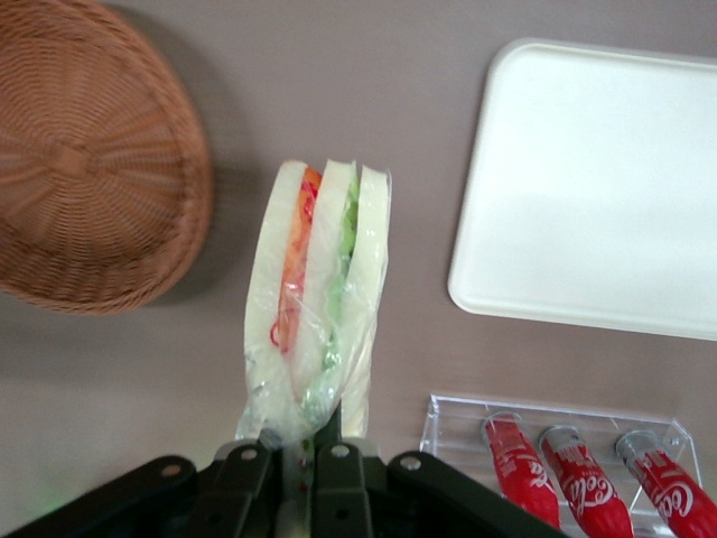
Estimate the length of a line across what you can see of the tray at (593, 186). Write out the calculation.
True size ≈ 27.8 cm
Edge pixels: (580, 325), (611, 49)
Apparent size = √((611 - 580)² + (325 - 49)²) = 278 px
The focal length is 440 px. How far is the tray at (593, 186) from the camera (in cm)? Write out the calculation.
Depth = focal length × true size / apparent size = 440 × 27.8 / 278 = 44.0 cm
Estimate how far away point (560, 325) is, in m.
0.493
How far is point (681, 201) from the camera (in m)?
0.435
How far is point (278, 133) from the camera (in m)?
0.423
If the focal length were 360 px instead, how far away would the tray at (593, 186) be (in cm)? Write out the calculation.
Depth = focal length × true size / apparent size = 360 × 27.8 / 278 = 36.0 cm
